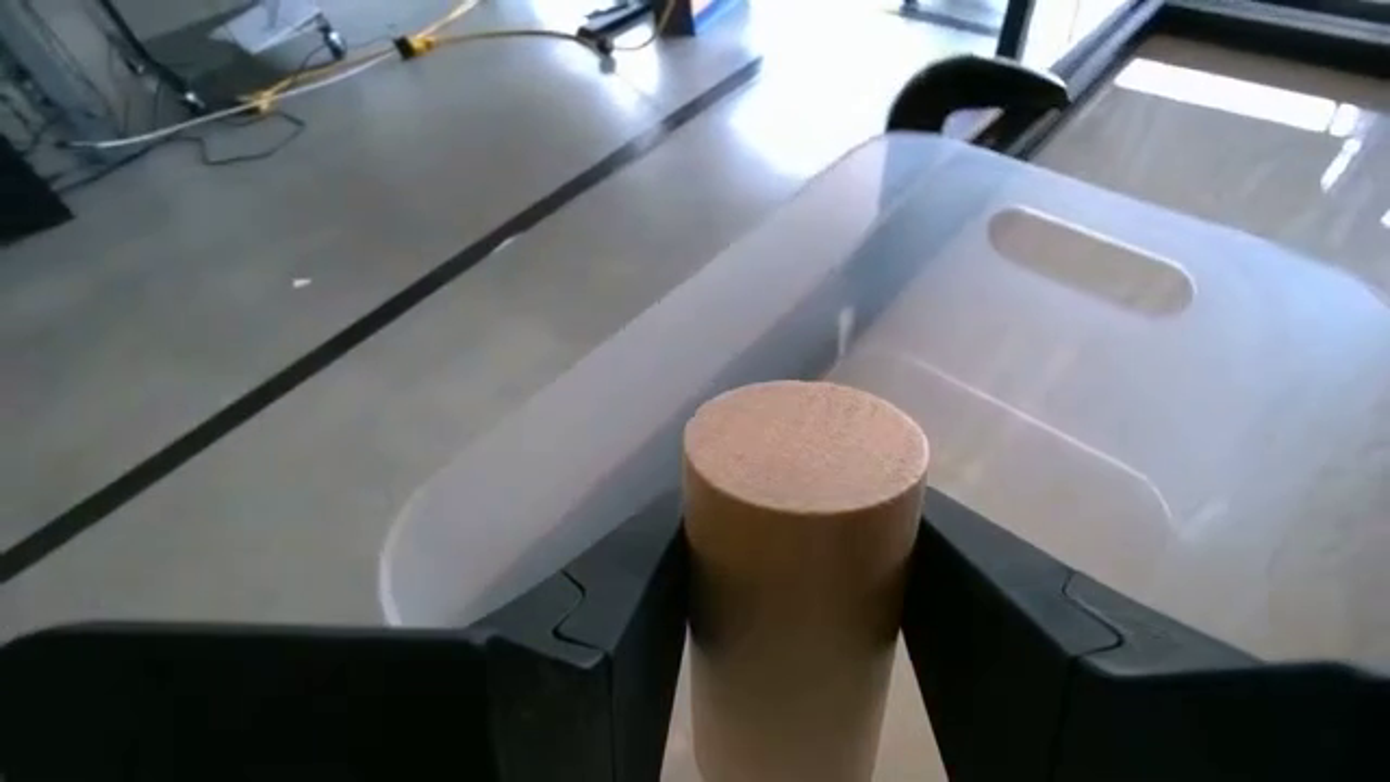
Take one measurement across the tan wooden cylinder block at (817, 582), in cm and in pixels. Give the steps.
Actual size ≈ 2.6 cm
Endpoints: (693, 582), (902, 582)
Size in the image = 902 - 693 = 209 px
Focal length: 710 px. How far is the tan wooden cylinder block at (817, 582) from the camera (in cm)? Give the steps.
Distance from the camera = focal length · actual size / size in the image = 710 · 2.6 / 209 = 8.8 cm
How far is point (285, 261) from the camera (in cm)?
172.5
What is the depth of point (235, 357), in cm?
151.1
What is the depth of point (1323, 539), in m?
0.209
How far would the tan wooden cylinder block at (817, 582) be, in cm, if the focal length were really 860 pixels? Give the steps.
Distance from the camera = focal length · actual size / size in the image = 860 · 2.6 / 209 = 10.7 cm
